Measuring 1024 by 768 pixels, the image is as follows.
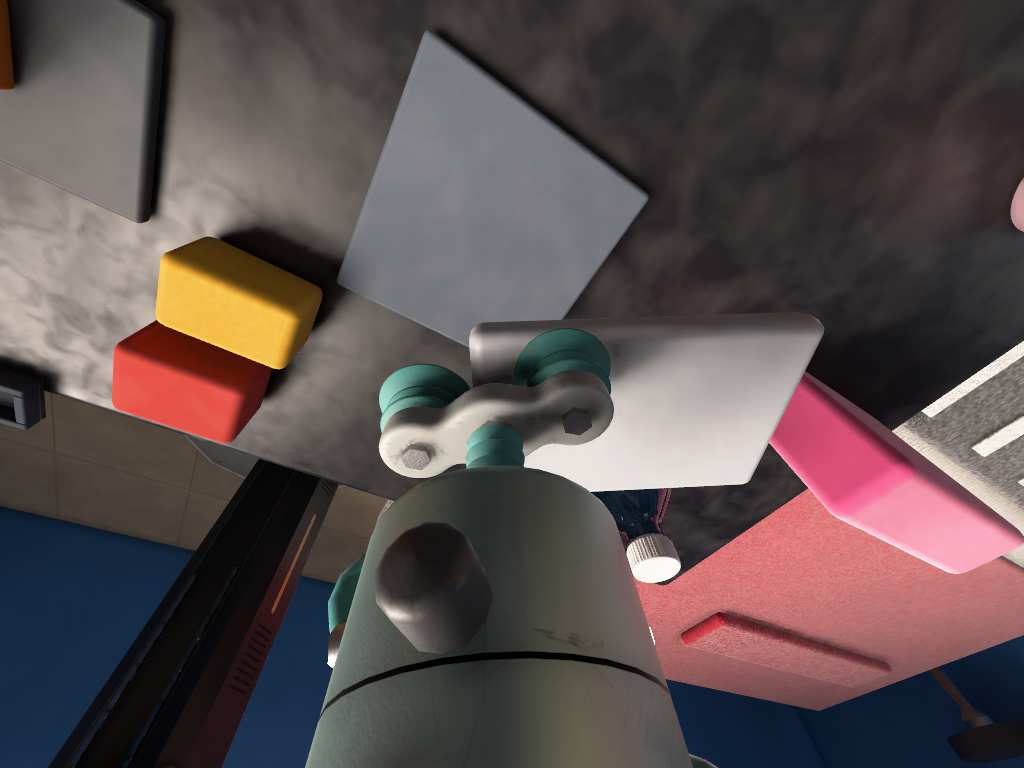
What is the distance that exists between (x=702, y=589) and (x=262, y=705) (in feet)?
5.455

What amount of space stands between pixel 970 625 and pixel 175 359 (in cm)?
224.6

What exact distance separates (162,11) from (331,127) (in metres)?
0.099

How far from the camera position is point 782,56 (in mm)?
249

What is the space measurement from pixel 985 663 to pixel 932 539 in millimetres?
3542

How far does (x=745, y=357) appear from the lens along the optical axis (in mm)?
130

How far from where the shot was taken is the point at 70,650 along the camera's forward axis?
4.328ft

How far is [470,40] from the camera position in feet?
0.778

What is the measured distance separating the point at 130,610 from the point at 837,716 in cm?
423.9

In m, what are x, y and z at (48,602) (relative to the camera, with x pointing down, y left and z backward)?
(0.780, 1.654, -1.373)

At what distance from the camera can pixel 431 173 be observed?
0.879 feet

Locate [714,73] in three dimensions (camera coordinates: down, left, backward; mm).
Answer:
(-203, -133, -252)

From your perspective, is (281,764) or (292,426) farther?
(281,764)

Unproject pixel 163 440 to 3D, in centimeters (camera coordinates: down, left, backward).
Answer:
(19.8, 121.9, -134.6)

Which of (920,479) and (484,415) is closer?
(484,415)

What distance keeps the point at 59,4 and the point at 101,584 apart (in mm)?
2077

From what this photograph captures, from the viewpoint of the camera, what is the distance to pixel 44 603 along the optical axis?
136.6cm

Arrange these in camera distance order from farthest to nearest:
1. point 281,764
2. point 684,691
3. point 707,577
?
1. point 684,691
2. point 281,764
3. point 707,577

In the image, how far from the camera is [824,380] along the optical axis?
0.400 m

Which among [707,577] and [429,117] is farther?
[707,577]

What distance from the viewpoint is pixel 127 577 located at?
152.9 centimetres

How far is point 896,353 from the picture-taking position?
0.385 m

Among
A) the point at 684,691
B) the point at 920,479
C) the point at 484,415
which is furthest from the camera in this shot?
the point at 684,691
